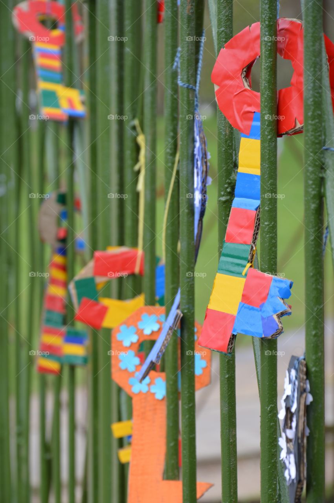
Prompt: In the real world, how long is the yellow string at (141, 191)?
Response: 8 inches

Prompt: Compare the depth of the yellow string at (141, 191) and the blue string at (198, 74). Which is farther?
Response: the yellow string

